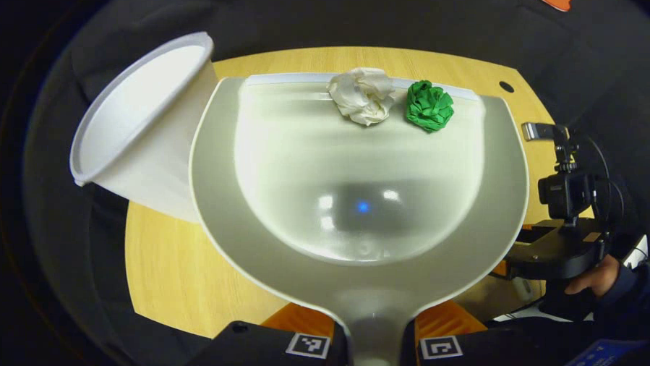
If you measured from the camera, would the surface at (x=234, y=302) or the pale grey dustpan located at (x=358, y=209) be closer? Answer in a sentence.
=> When the surface at (x=234, y=302) and the pale grey dustpan located at (x=358, y=209) are compared by distance to the camera, the closer is the pale grey dustpan located at (x=358, y=209).
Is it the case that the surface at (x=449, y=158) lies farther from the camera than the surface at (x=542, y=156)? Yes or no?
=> No.
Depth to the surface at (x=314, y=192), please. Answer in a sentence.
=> Seen from the camera, the surface at (x=314, y=192) lies at a depth of 6.4 inches.
